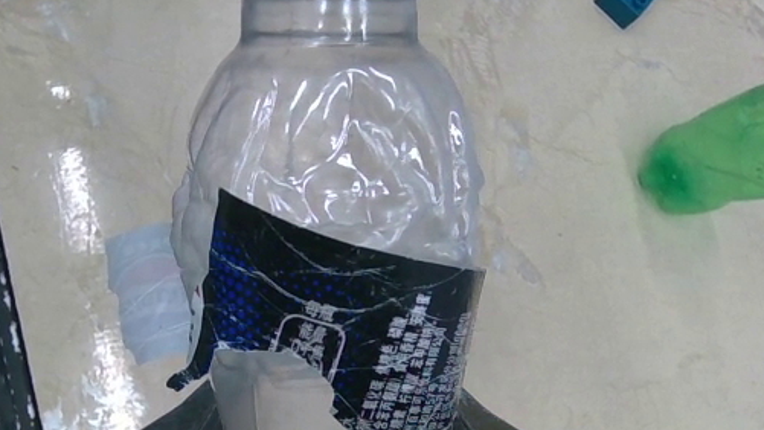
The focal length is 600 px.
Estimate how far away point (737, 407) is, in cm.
43.5
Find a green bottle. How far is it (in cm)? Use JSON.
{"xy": [751, 147], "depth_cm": 34.5}
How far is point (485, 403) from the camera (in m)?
0.404
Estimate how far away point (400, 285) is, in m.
0.075
